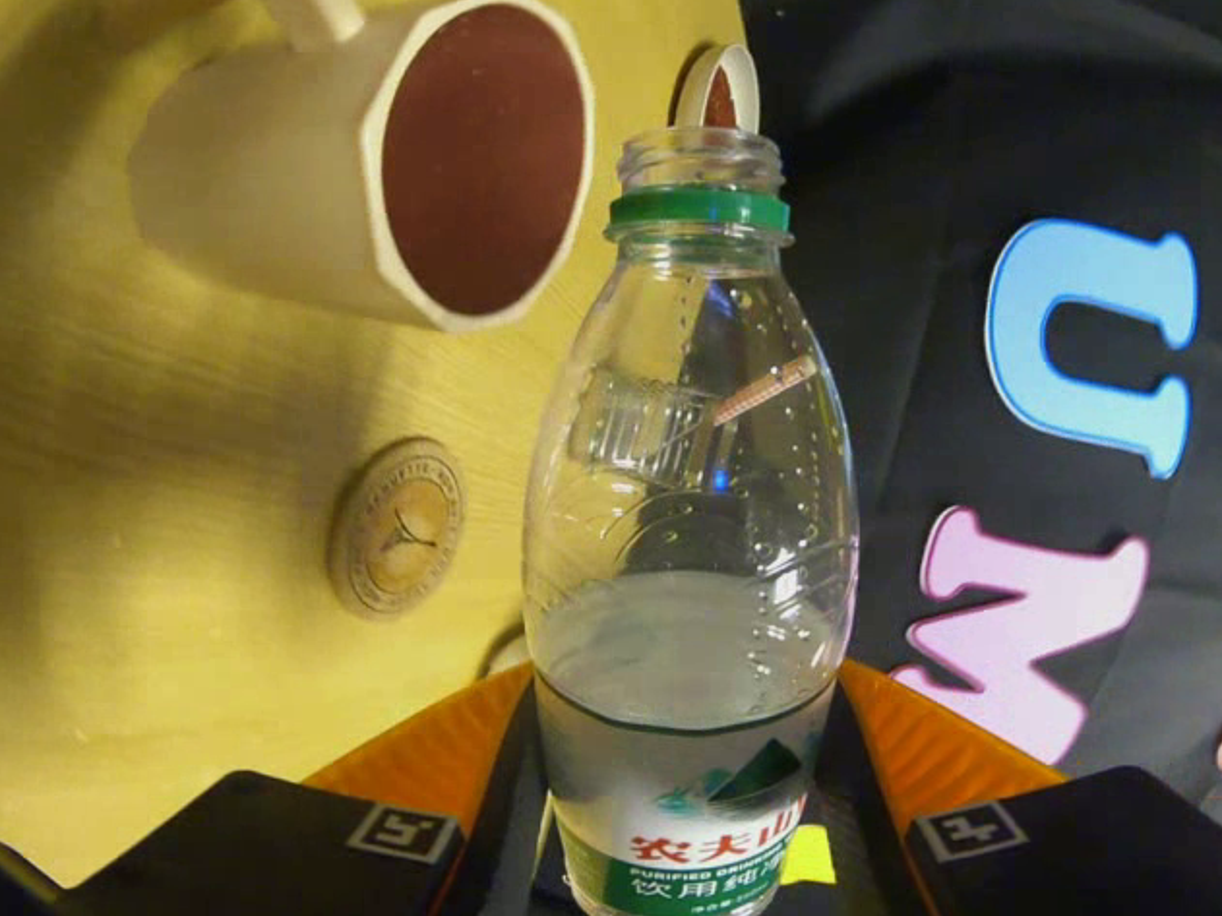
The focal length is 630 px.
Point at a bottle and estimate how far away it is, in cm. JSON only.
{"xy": [686, 564], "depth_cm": 9.5}
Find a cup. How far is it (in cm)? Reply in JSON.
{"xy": [368, 152], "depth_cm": 6.4}
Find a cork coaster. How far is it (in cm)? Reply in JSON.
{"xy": [403, 510], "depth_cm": 26.0}
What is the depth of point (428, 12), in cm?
6.3
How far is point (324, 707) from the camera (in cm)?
21.1
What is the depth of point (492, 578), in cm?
33.8
